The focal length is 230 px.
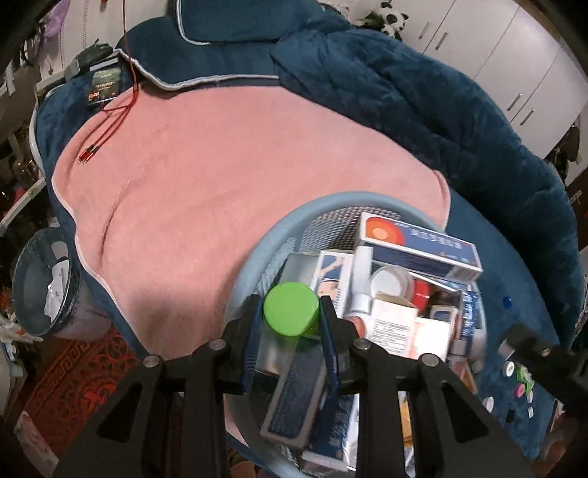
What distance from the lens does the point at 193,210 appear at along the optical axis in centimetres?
21.3

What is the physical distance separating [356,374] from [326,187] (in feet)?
0.82

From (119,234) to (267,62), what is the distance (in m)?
0.49

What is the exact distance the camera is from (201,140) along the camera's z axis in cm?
24.9

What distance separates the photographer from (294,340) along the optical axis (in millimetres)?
118

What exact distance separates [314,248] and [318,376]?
0.344 ft

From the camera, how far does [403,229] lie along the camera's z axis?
0.18 meters

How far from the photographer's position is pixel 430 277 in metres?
0.17

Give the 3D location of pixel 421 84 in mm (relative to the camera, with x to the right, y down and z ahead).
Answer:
(312, -389, 379)

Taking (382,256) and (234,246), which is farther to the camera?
(234,246)

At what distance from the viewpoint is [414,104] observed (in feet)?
1.35

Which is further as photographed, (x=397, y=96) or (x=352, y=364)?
(x=397, y=96)

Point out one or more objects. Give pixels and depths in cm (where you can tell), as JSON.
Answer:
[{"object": "green-capped bottle", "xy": [291, 308], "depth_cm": 10.5}, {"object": "pink blanket", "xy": [221, 177], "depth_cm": 23.9}, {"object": "red lid", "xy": [421, 292], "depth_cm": 15.8}, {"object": "waste bin", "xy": [46, 281]}, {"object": "dark box", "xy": [105, 86]}, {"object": "white-lidded jar", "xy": [390, 281], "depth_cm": 16.5}]

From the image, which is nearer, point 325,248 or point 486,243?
point 325,248

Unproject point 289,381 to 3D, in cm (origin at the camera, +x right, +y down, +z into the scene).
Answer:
(-0.2, 7.2, 10.3)

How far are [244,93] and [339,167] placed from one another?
22.8 centimetres

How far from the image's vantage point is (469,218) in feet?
1.35

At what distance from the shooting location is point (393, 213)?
0.633ft
